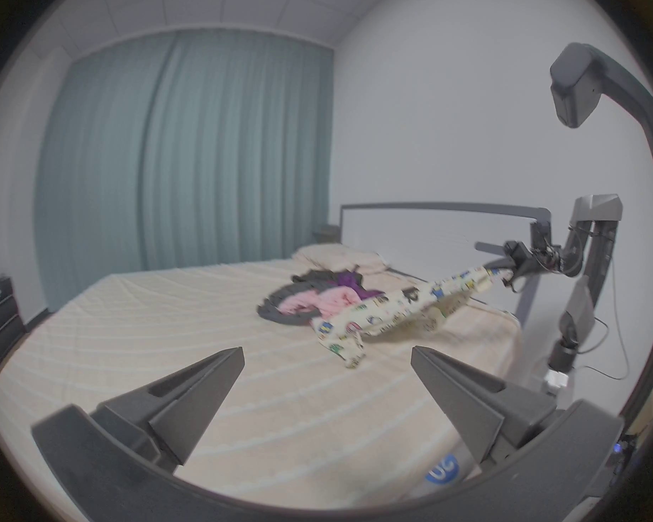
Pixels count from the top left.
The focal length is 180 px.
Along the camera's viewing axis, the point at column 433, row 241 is 88.7 centimetres out.
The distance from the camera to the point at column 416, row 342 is 49.5 centimetres.
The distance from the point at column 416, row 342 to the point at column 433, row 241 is 60.1 centimetres.
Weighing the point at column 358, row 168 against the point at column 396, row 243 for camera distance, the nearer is the point at column 396, row 243.
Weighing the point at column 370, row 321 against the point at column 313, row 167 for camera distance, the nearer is the point at column 370, row 321.
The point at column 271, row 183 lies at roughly 159.4 centimetres from the camera.
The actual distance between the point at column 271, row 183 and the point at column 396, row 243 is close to 122.2 centimetres.
